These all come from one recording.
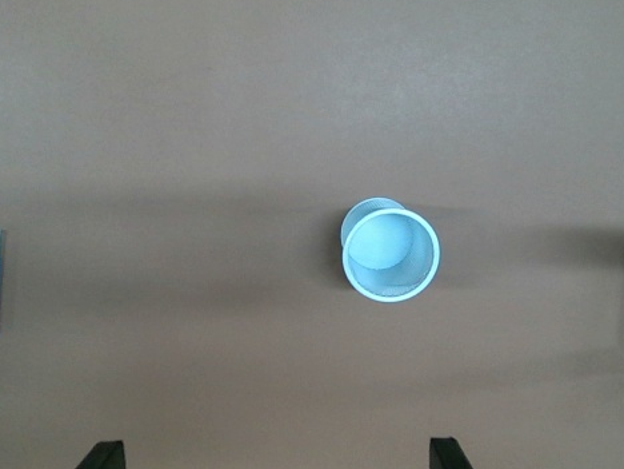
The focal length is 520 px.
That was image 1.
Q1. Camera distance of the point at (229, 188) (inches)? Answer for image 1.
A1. 22.4

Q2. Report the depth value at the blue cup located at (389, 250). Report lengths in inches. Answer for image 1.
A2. 22.6

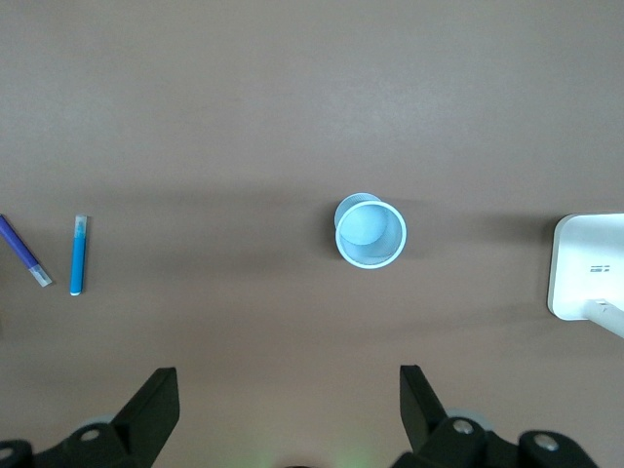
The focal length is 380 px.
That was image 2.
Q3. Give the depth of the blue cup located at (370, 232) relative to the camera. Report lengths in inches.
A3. 22.7

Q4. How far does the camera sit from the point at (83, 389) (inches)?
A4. 25.8

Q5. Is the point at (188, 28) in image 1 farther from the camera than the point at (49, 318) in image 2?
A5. No

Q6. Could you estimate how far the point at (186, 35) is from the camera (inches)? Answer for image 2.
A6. 20.5

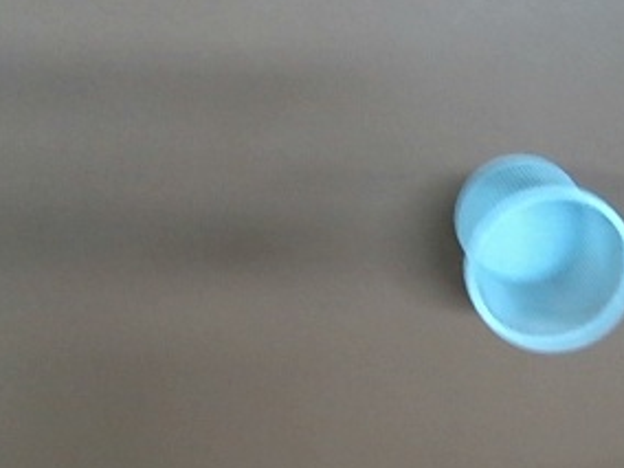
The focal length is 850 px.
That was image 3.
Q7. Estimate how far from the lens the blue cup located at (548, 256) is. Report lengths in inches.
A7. 21.1

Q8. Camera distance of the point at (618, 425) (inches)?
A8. 22.4

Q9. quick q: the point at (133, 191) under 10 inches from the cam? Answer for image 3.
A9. No

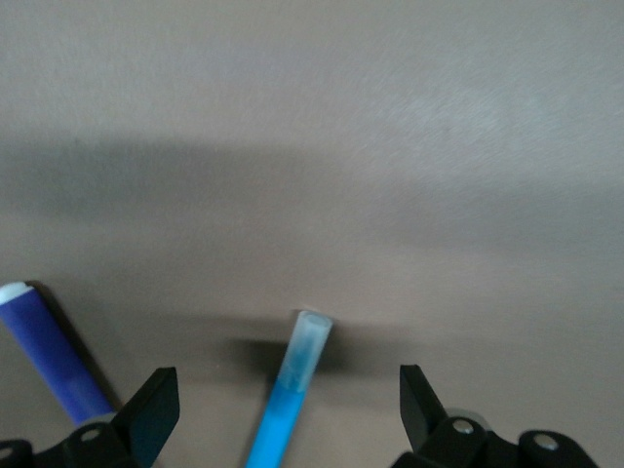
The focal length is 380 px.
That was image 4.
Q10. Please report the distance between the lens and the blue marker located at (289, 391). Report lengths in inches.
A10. 6.7

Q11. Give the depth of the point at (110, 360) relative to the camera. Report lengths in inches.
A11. 7.0

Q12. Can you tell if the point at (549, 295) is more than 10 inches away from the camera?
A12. No

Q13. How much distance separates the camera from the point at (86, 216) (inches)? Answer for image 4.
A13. 6.4

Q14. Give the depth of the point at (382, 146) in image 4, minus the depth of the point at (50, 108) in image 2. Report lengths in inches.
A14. -15.2

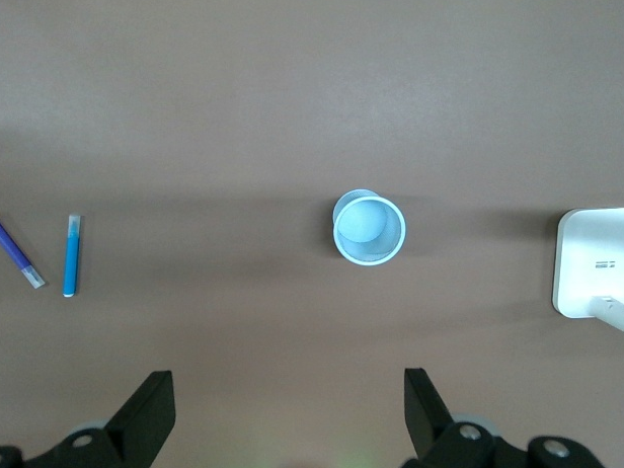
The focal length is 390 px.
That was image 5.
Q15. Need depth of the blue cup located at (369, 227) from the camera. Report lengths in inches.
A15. 23.0

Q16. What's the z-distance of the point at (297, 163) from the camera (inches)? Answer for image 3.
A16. 21.2

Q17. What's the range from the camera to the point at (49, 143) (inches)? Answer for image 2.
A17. 22.0

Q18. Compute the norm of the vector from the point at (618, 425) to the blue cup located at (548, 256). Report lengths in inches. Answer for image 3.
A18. 5.3

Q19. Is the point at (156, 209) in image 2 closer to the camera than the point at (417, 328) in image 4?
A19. No

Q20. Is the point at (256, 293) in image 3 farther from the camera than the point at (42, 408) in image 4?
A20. Yes

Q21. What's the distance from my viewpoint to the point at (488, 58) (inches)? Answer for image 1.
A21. 21.2

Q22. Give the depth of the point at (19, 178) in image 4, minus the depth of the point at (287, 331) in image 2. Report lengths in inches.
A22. -18.2

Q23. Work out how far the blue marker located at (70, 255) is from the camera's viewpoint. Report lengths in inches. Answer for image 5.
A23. 23.6

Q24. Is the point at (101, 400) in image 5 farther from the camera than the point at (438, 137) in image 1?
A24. Yes

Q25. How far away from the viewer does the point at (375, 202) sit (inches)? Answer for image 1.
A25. 21.8

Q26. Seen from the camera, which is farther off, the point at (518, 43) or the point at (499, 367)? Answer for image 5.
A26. point at (499, 367)

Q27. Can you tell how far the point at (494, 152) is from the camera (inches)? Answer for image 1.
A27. 21.9

